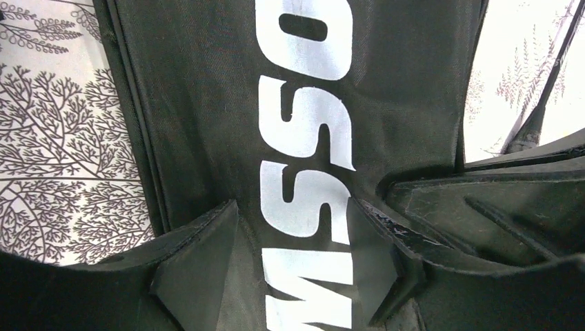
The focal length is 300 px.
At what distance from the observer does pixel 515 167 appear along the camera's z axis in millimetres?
124

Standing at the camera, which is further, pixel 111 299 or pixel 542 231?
pixel 542 231

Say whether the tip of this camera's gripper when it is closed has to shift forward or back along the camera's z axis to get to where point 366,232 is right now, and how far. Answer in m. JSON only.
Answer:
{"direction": "back", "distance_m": 0.042}

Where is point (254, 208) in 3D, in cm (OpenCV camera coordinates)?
(-2.1, 2.1, 15.7)

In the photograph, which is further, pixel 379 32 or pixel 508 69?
pixel 508 69

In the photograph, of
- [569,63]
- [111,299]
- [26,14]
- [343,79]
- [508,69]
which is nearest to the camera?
[111,299]

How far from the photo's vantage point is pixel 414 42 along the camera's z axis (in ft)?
0.609

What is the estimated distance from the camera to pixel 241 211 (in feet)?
0.504

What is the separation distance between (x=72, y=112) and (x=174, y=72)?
42 mm

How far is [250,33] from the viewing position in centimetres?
14.0

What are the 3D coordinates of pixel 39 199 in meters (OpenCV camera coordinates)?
(-0.097, 0.012, 0.112)

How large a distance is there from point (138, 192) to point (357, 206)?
0.096 metres

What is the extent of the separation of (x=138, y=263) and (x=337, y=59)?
13.9 cm

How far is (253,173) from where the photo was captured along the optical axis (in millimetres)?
153

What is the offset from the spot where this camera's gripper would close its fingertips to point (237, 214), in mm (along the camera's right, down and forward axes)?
(-26, 4, 1)

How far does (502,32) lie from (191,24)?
0.884ft

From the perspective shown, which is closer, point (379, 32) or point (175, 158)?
point (175, 158)

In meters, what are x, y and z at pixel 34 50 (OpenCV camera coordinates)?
(-0.092, -0.042, 0.105)

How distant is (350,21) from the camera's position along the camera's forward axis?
0.532 feet

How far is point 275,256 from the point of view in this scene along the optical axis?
0.168 m

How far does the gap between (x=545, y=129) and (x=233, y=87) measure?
372 mm

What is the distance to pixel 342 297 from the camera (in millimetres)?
196

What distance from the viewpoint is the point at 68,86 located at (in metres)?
0.111

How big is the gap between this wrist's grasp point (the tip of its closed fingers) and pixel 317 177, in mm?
30

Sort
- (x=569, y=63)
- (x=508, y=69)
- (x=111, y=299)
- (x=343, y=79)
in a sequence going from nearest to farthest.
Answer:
(x=111, y=299), (x=343, y=79), (x=508, y=69), (x=569, y=63)

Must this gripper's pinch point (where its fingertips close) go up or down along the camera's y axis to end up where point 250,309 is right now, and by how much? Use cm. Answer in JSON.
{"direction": "down", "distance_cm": 6.1}

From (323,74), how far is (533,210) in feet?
0.373
